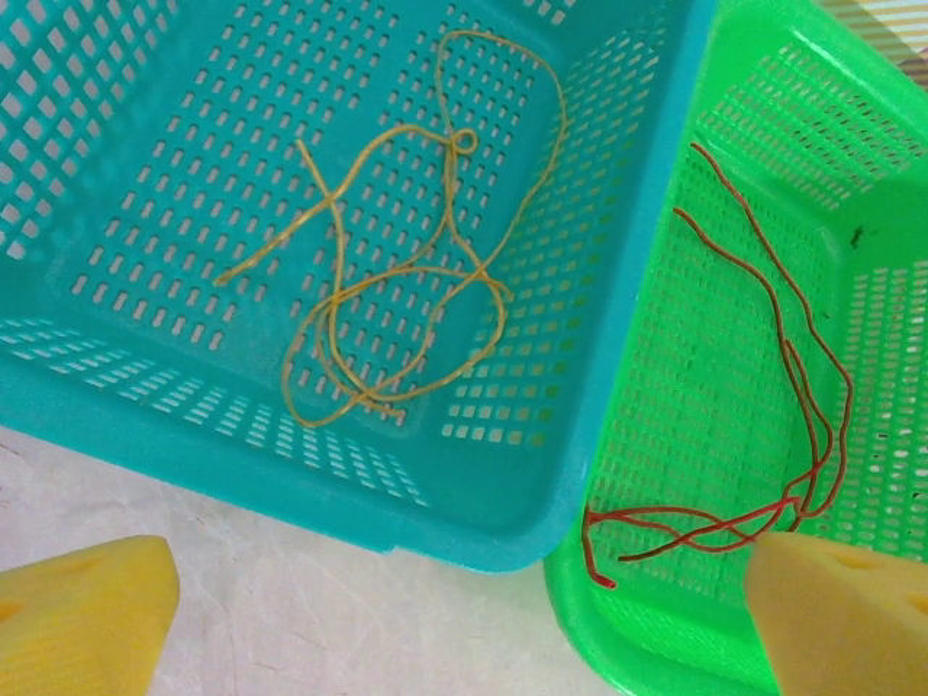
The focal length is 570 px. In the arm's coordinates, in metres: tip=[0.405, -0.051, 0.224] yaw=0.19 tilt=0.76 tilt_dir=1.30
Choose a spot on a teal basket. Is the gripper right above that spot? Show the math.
Teal basket: pixel (290, 464)
Where the gripper would land: (340, 520)
Error right in the picture ≈ -0.015 m
Error up in the picture ≈ 0.017 m
Picture right, in the arm's axes = (cos(yaw), sin(yaw)) = (cos(0.19), sin(0.19)) = (0.982, 0.189)
Picture up, in the arm's axes = (-sin(yaw), cos(yaw)) = (-0.189, 0.982)
Move = error right * picture right + error up * picture up = -0.015 * (0.982, 0.189) + 0.017 * (-0.189, 0.982) = (-0.018, 0.014) m
Goal = tip + move = (0.405, -0.051) + (-0.018, 0.014) = (0.387, -0.037) m
Distance to move = sqrt((-0.018)^2 + 0.014^2) = 0.023 m
Lined up (within 0.02 m)? 0.023 >= 0.02, so no
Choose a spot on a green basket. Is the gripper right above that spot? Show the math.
Green basket: pixel (754, 87)
Where the gripper would land: (340, 520)
Error right in the picture ≈ 0.258 m
Error up in the picture ≈ 0.250 m
Picture right, in the arm's axes = (cos(yaw), sin(yaw)) = (cos(0.19), sin(0.19)) = (0.982, 0.189)
Picture up, in the arm's axes = (-sin(yaw), cos(yaw)) = (-0.189, 0.982)
Move = error right * picture right + error up * picture up = 0.258 * (0.982, 0.189) + 0.250 * (-0.189, 0.982) = (0.206, 0.294) m
Goal = tip + move = (0.405, -0.051) + (0.206, 0.294) = (0.611, 0.243) m
Distance to move = sqrt(0.206^2 + 0.294^2) = 0.359 m
Lined up (within 0.02 m)? 0.359 >= 0.02, so no
